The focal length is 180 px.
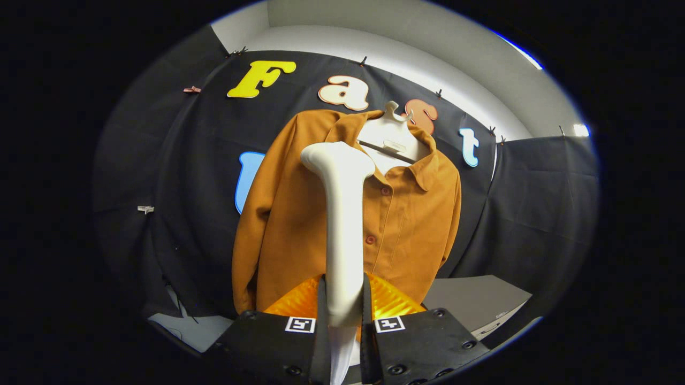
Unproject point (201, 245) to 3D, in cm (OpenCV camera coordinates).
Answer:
(-64.5, 23.4, 55.3)

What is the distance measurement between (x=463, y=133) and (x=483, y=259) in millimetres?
890

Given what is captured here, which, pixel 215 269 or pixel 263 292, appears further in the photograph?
pixel 215 269

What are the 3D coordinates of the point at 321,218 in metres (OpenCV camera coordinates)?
(-0.039, 0.035, 0.274)

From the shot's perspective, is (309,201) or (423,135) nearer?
(309,201)

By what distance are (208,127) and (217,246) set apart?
0.593 meters

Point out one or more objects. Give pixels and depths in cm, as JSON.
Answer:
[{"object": "white steamer", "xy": [341, 214], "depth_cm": 13.1}, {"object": "hanging brown shirt", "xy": [407, 219], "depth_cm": 30.2}]

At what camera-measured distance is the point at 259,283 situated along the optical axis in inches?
9.83

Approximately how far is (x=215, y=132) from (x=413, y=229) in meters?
0.805

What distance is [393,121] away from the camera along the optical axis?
323mm

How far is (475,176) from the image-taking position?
842 mm

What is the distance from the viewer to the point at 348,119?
0.278 metres

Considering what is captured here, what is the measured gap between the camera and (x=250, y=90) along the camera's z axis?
0.550 meters

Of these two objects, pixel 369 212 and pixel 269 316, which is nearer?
pixel 269 316

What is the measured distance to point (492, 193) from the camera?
0.854m

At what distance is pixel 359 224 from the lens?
0.440ft

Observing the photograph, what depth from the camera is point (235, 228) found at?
58.2cm

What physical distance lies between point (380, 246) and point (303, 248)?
129 millimetres
